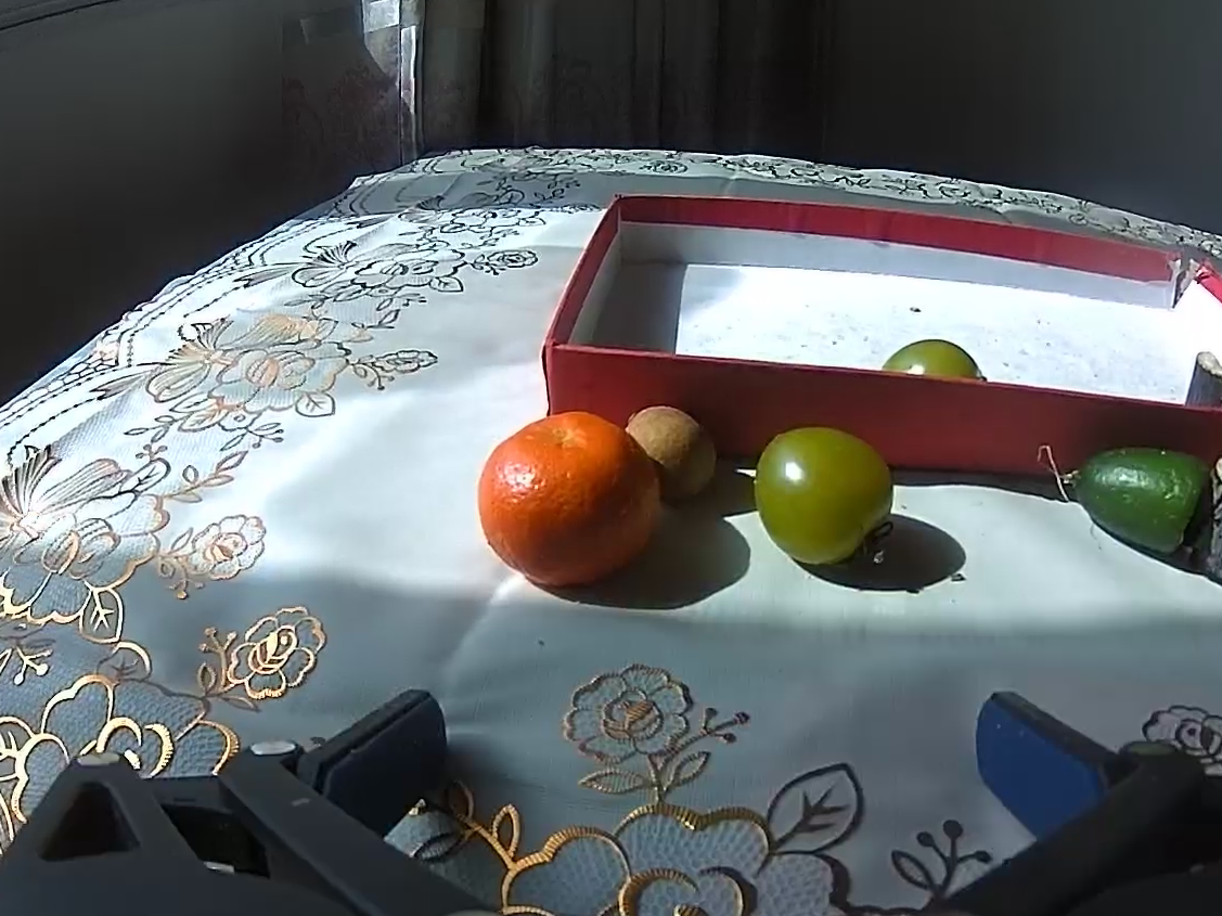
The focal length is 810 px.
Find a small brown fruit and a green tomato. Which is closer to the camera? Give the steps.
Small brown fruit: at (669, 437), depth ≈ 21.3 cm
Green tomato: at (826, 490), depth ≈ 19.1 cm
Compare the depths: 19.1 < 21.3
Closer to the camera: green tomato
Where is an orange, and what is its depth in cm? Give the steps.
Pixel: (567, 490)
Opposite edges: (493, 550), (642, 451)
Size in the image = √((642 − 493)² + (550 − 451)²) = 179 px
True size ≈ 4.2 cm
Depth = focal length × true size ÷ size in the image = 810 × 4.2 ÷ 179 = 19.0 cm
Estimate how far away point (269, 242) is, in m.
0.43
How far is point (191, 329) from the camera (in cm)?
31.7
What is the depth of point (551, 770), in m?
0.14
